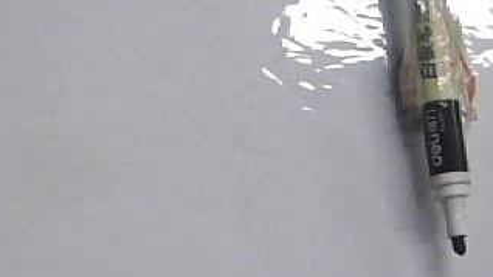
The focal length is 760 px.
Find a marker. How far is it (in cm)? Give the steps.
Location: (434, 70)
Opposite edges: (400, 81), (473, 81)
Apparent size = 473 - 400 = 73 px
Real size ≈ 2.8 cm
Distance from the camera = focal length * real size / apparent size = 760 * 2.8 / 73 = 29.2 cm
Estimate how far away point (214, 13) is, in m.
0.320
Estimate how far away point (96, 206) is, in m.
0.295
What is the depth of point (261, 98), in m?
0.309
